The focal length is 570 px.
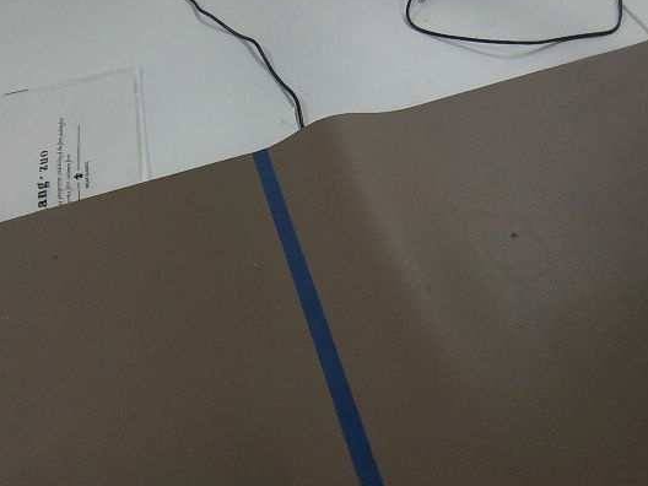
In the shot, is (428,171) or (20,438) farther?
(428,171)

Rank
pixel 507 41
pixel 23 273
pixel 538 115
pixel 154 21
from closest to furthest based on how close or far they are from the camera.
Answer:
pixel 23 273 < pixel 538 115 < pixel 507 41 < pixel 154 21

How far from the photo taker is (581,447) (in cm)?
25.3

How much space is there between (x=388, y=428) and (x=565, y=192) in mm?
175

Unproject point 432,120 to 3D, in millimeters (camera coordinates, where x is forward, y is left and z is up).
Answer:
(373, -71, 79)

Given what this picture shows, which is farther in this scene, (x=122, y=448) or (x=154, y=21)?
(x=154, y=21)

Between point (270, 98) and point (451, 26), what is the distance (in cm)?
20.3

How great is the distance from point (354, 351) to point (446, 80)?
0.35m

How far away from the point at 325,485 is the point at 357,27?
0.48 m

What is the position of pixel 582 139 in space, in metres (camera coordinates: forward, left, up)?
(0.355, -0.161, 0.064)

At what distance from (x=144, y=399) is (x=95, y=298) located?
0.07 meters

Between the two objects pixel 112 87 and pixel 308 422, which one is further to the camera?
pixel 112 87

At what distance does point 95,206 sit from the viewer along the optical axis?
0.36 metres

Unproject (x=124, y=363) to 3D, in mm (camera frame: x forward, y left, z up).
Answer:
(296, 104, -63)

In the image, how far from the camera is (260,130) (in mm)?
530

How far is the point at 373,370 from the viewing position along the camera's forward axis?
282mm

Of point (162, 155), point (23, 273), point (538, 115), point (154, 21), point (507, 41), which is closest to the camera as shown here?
point (23, 273)

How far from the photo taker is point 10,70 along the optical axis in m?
0.61

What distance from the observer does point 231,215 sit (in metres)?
0.34

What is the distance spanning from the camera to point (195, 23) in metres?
0.63

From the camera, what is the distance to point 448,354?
0.28 m

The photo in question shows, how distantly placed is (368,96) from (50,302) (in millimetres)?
343

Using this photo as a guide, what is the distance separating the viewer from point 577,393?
0.27m
